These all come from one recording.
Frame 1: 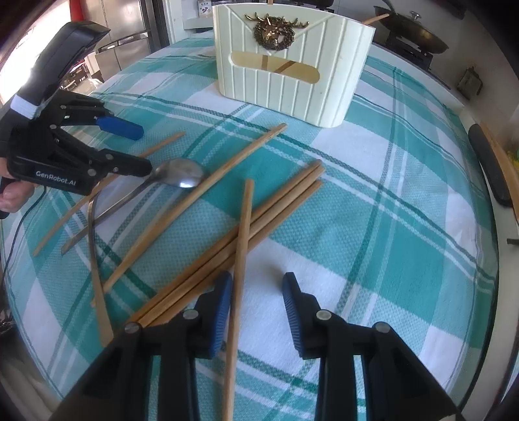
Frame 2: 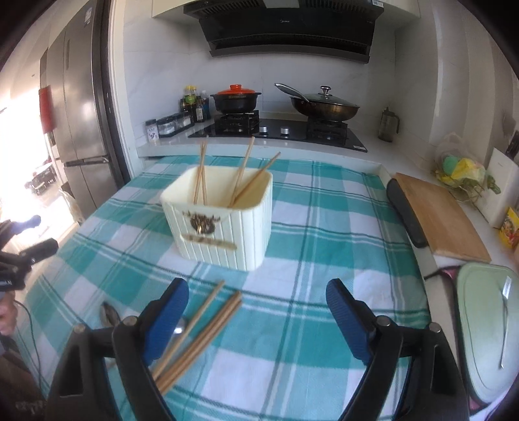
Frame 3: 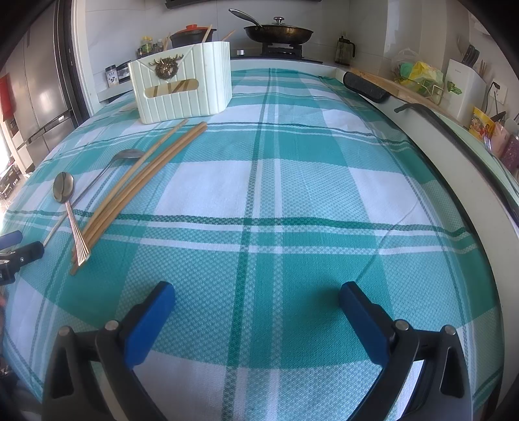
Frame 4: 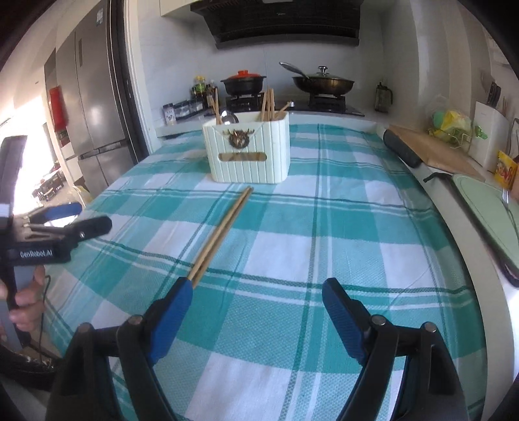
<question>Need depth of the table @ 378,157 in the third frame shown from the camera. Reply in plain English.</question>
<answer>That's 204 mm.</answer>
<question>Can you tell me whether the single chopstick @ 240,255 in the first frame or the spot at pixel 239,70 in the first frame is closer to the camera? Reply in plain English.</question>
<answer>The single chopstick @ 240,255 in the first frame is nearer.</answer>
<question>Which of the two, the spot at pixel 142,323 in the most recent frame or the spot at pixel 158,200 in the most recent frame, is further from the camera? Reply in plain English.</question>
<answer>The spot at pixel 158,200 in the most recent frame is further.</answer>
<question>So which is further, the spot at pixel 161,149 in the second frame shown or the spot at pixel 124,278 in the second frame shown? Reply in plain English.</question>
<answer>Looks like the spot at pixel 161,149 in the second frame shown.</answer>
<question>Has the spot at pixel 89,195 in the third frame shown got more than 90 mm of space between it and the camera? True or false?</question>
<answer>true</answer>
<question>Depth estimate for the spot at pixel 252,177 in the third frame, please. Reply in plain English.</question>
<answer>Roughly 174 mm from the viewpoint.</answer>
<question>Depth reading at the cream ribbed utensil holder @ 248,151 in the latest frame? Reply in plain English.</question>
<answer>I'd estimate 348 mm.</answer>
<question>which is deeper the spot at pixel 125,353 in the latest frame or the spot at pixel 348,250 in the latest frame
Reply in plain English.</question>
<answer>The spot at pixel 348,250 in the latest frame, by depth.</answer>
